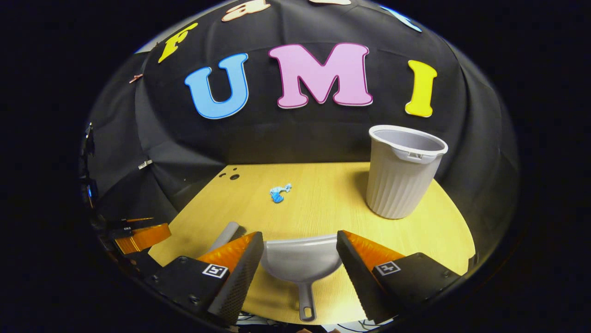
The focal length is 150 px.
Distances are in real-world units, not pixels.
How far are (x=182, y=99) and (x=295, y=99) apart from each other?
22.17 inches

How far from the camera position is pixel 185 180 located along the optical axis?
0.66 metres

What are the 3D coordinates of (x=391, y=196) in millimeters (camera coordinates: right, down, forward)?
(242, 77, 314)

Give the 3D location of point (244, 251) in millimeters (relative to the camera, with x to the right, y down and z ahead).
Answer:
(-43, 76, 100)

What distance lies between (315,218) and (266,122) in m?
0.46

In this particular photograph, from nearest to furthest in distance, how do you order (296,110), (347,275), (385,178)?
(347,275) < (385,178) < (296,110)

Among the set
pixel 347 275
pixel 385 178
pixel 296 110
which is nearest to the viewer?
pixel 347 275

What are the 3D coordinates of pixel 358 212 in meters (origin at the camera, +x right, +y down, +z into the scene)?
(0.187, 0.145, 0.397)

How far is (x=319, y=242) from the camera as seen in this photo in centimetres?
31.2

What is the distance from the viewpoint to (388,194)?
319mm

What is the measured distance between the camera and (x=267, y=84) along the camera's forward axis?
0.47 meters

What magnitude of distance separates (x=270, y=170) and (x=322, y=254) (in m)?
0.49

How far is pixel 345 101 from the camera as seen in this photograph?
494 millimetres

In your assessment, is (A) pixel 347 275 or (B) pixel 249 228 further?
(B) pixel 249 228

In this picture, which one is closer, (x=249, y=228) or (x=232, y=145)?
(x=249, y=228)

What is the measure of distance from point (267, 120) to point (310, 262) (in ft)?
1.88

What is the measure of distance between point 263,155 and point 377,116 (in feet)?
1.81

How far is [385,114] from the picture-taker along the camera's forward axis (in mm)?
500

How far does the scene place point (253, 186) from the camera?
58.0 centimetres

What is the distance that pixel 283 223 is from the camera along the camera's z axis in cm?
39.9

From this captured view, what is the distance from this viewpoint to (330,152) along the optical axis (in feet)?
2.14

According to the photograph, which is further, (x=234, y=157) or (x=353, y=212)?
(x=234, y=157)

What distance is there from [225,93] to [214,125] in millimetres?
180
